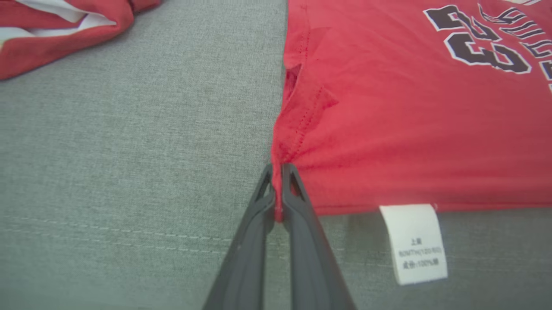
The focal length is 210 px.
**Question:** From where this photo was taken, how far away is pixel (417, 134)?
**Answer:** 13.6 cm

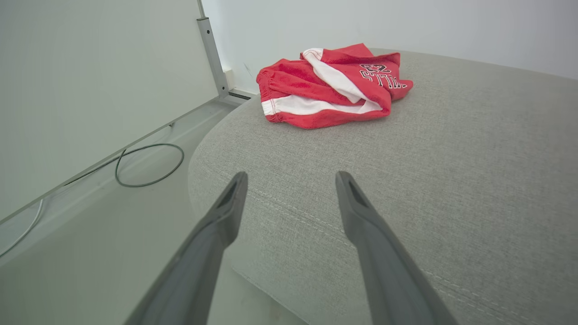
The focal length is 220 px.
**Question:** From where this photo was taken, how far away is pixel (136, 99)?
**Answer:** 70.8 cm

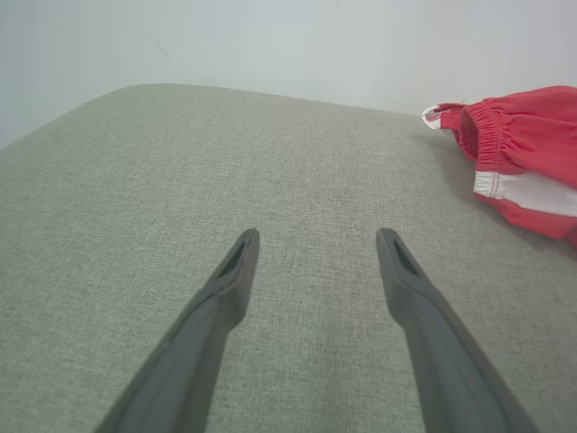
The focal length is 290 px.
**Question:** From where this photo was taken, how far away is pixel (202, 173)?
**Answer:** 24.9 cm

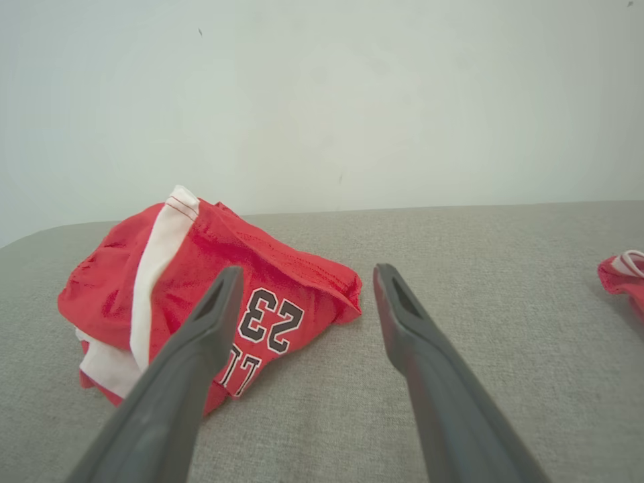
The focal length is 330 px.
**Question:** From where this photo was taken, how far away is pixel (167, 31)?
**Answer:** 51.9 cm

